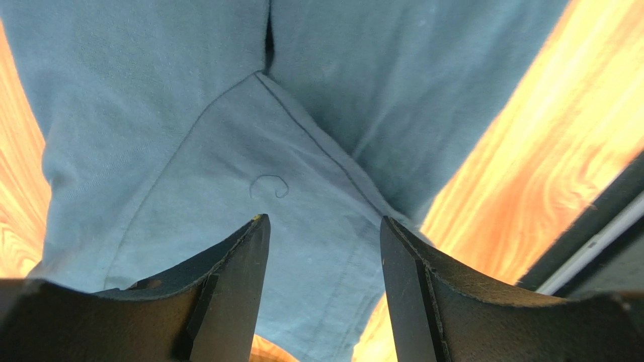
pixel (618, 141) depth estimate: 15 centimetres
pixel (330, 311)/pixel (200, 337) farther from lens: pixel (330, 311)
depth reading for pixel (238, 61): 15 centimetres
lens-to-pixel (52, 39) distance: 15 centimetres
